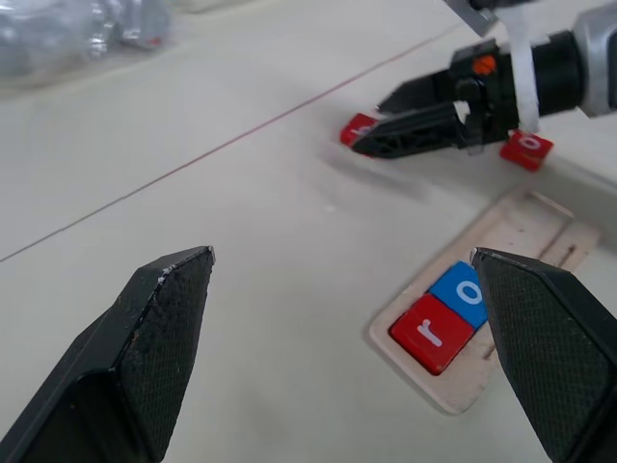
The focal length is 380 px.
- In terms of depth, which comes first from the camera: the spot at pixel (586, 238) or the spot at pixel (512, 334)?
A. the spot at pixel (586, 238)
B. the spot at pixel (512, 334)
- B. the spot at pixel (512, 334)
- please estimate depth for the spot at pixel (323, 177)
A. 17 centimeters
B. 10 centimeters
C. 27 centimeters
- C. 27 centimeters
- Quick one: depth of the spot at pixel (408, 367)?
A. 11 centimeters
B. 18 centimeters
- B. 18 centimeters
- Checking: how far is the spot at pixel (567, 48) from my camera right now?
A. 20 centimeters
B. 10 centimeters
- A. 20 centimeters
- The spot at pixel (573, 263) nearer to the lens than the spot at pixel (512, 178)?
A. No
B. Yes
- B. Yes
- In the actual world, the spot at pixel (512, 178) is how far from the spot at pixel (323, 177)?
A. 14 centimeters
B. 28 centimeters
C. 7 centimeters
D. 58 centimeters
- A. 14 centimeters
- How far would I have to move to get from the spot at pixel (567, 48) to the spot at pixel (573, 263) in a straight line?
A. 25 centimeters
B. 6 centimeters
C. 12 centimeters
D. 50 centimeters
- C. 12 centimeters
